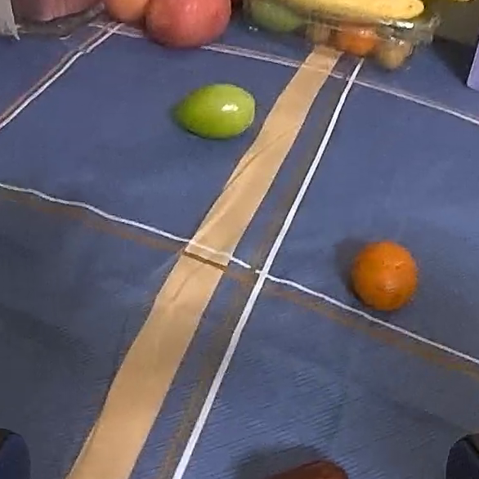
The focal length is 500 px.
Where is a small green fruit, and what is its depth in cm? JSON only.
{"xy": [218, 110], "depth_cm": 31.6}
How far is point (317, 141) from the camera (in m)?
0.337
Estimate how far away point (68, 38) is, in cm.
42.6
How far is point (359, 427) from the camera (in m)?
0.221
